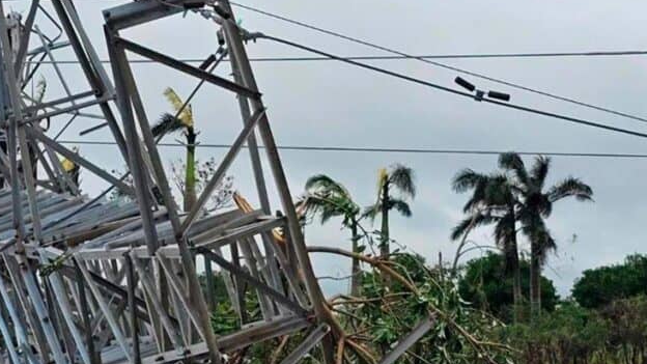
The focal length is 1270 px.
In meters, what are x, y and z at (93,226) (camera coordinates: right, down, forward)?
(-2.90, 0.56, 15.93)

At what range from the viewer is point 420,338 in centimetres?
1557

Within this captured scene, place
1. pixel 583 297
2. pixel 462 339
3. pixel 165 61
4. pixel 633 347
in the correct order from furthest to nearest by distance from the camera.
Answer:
pixel 583 297
pixel 633 347
pixel 462 339
pixel 165 61

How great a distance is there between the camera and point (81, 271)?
15.1m

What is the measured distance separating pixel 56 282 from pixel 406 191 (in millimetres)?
40408

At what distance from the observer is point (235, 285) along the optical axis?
575 inches

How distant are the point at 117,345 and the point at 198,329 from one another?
177 inches

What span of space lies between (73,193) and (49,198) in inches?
39.9

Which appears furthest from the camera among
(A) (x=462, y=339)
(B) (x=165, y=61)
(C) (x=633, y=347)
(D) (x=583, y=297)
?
(D) (x=583, y=297)

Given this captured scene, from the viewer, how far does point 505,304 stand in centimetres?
6688

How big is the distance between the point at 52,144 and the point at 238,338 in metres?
4.51

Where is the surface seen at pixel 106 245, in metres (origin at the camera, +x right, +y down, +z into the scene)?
(-2.53, 0.74, 14.67)

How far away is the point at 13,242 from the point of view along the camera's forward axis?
17082mm

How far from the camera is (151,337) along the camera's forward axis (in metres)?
15.6

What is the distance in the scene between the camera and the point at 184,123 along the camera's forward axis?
137ft

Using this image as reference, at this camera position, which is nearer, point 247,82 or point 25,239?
point 247,82

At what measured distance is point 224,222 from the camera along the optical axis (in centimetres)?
1396

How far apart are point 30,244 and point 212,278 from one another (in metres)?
3.34

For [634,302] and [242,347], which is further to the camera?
[634,302]

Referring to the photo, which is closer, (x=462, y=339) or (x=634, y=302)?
(x=462, y=339)

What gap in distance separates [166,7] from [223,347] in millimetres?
3730

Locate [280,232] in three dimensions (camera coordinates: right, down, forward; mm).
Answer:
(-501, 591, 14758)

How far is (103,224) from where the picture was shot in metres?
15.9
